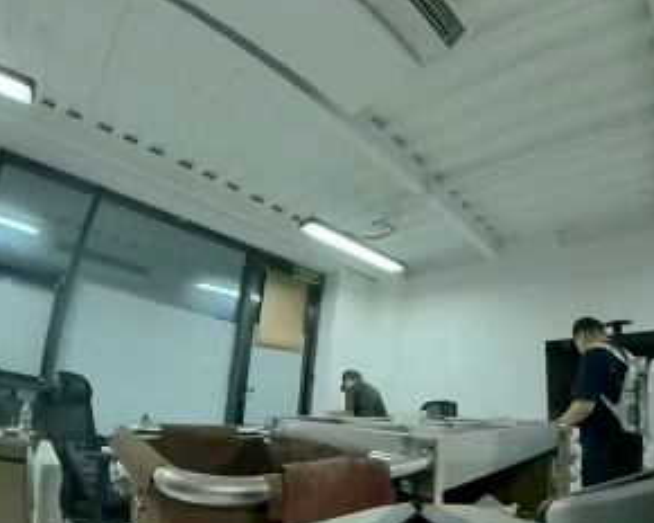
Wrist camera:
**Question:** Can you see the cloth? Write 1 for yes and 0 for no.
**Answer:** 1

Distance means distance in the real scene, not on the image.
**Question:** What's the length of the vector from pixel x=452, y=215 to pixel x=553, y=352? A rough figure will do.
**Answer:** 5 feet

